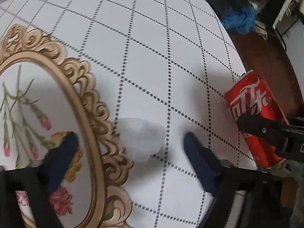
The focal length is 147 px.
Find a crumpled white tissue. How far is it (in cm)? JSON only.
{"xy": [141, 137], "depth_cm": 15.0}
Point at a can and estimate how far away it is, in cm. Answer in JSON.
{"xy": [253, 98], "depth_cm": 11.5}
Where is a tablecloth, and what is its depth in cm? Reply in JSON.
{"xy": [128, 37], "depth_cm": 19.6}
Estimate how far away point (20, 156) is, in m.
0.124
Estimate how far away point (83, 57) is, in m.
0.177
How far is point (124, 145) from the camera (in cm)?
14.5
